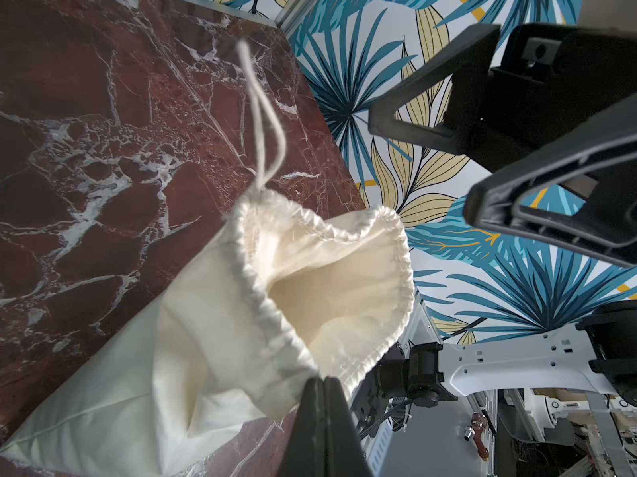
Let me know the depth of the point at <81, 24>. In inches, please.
about 13.1 in
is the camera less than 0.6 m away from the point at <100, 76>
yes
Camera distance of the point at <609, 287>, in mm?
about 550 mm
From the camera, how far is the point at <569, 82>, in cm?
about 12.0 cm
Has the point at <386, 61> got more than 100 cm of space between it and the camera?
no
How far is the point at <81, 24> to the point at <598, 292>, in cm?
about 98.9 cm
